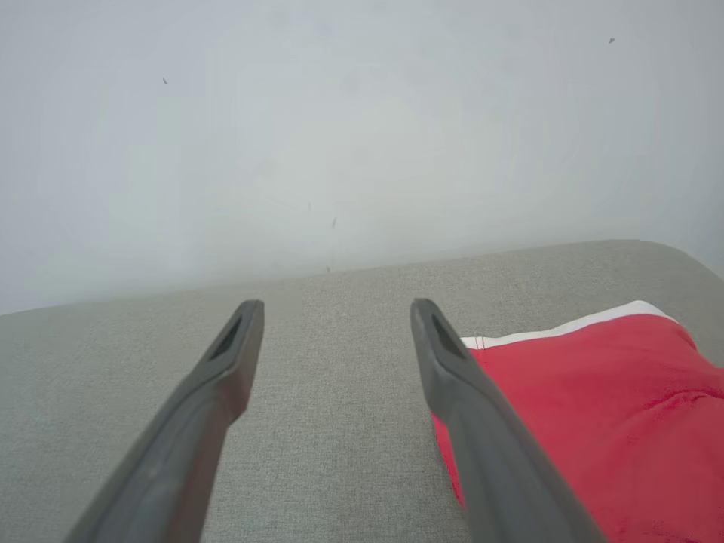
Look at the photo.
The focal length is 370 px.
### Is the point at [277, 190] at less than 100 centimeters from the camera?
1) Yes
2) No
1)

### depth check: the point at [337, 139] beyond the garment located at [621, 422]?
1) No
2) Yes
2)

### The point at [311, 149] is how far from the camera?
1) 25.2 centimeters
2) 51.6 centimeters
2)

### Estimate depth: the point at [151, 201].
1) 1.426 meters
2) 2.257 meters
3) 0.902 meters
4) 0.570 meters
4)

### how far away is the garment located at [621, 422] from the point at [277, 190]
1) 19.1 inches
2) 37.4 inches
1)

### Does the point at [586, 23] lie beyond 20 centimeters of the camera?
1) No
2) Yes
2)

